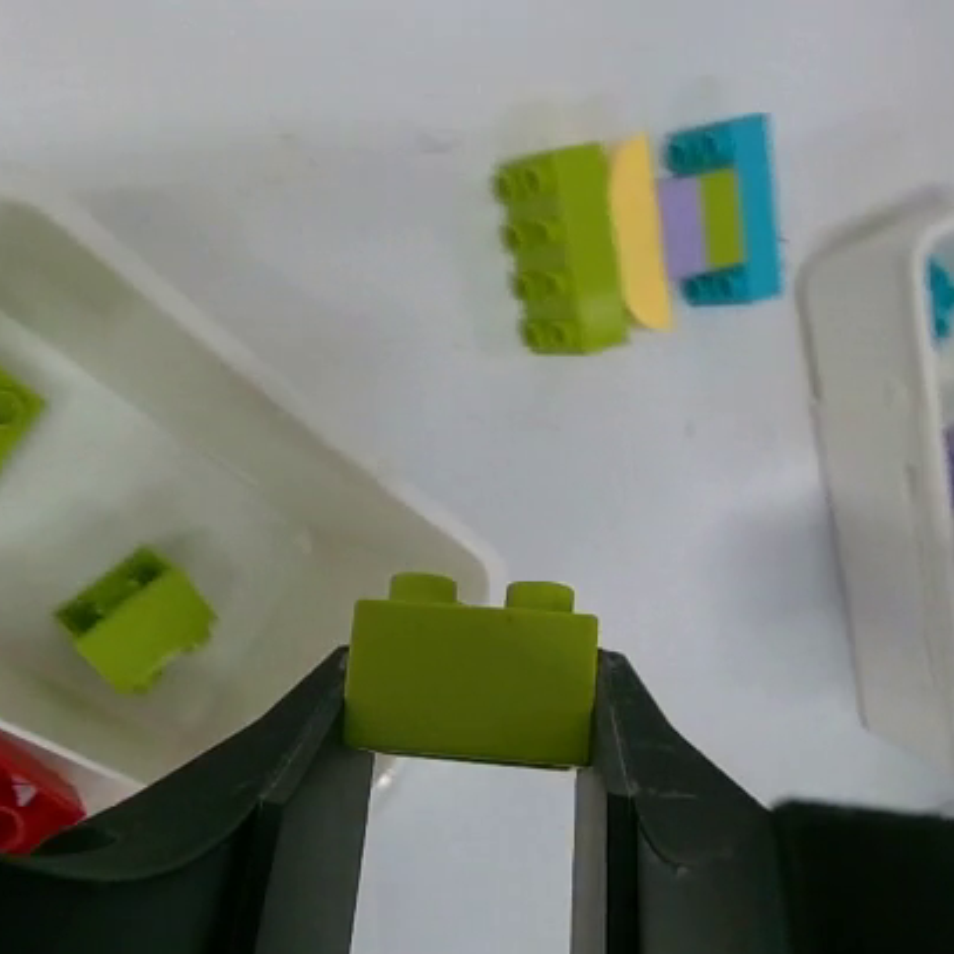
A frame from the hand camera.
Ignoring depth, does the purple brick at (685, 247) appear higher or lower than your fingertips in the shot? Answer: Higher.
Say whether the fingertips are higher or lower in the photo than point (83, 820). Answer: Higher.
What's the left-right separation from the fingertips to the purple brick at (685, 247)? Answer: Right 0.07 meters.
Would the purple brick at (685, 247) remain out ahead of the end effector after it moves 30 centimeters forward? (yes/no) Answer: No.
